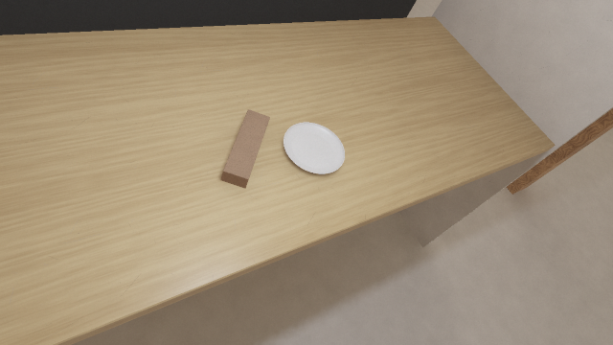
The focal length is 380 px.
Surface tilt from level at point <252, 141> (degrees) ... 0
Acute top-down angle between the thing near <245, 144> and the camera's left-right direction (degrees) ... 80
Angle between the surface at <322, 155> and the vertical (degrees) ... 90
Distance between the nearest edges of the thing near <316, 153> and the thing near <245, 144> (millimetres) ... 41
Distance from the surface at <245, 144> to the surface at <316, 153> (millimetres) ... 163
